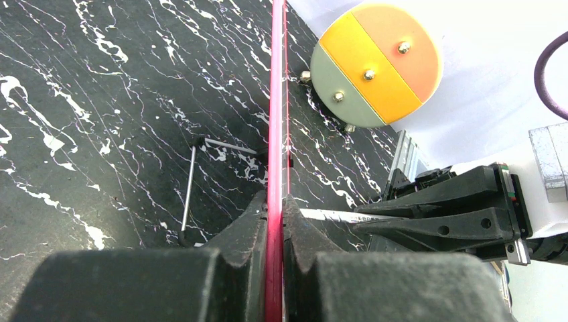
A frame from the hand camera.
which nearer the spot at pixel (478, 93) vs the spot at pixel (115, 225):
the spot at pixel (115, 225)
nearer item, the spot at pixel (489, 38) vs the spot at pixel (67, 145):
the spot at pixel (67, 145)
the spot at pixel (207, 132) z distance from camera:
42.9 cm
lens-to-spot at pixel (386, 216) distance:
28.4 cm
